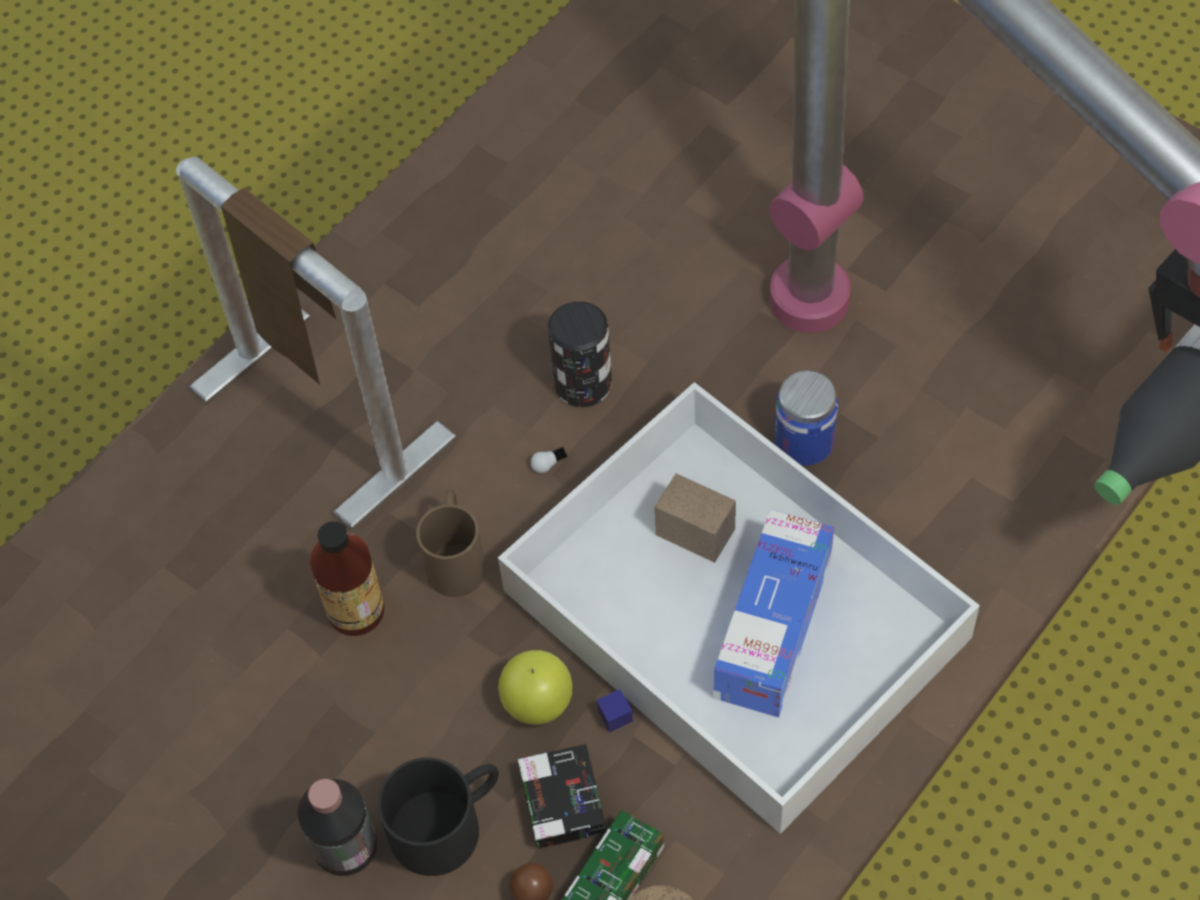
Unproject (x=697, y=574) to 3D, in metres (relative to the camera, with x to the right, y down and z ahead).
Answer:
(0.105, 0.134, 2.260)

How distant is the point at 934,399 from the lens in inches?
93.18

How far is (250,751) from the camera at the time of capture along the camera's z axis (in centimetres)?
217.9

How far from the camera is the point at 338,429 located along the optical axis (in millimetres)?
2380

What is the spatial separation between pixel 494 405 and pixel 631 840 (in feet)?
1.834

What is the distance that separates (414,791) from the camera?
213.0 centimetres

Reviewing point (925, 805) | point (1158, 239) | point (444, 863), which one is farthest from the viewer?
point (925, 805)

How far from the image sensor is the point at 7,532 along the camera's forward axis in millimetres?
3054

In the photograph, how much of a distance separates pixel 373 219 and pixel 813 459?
0.625 metres

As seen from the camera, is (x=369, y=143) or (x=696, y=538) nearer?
(x=696, y=538)

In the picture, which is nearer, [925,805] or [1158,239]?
[1158,239]

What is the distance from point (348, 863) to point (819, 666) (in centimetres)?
52.6

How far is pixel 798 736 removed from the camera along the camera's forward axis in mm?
2158

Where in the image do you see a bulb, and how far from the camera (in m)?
(547, 459), 2.323 m

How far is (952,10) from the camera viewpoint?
8.758ft

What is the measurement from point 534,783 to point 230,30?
73.13 inches

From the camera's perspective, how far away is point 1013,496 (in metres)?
2.297

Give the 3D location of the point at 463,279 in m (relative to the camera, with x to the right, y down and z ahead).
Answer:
(-0.161, -0.202, 2.482)
